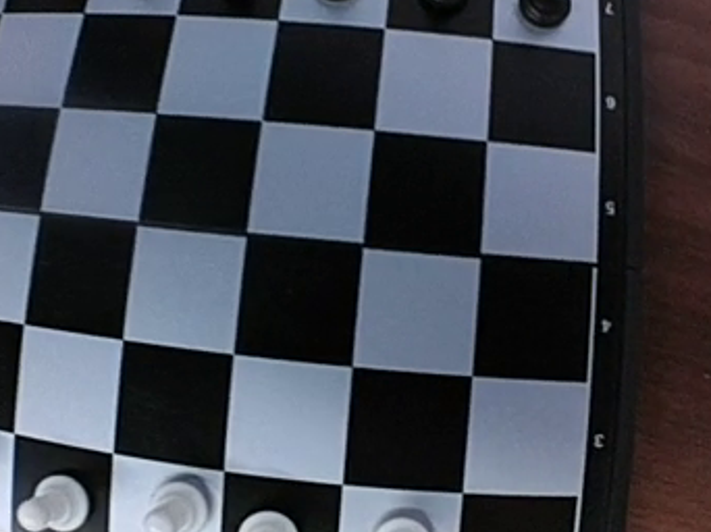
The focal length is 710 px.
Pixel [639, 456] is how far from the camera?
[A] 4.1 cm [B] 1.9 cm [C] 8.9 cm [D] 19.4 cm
D

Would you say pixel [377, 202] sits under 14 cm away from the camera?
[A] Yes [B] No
B

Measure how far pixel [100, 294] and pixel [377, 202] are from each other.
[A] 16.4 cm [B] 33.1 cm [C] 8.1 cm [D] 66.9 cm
C

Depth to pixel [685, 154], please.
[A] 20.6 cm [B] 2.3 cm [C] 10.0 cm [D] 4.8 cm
A

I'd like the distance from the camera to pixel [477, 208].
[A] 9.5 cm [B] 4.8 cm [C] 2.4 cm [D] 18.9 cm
D

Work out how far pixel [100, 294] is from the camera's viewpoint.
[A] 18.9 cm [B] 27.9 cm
A

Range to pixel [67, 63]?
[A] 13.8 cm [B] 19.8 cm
B

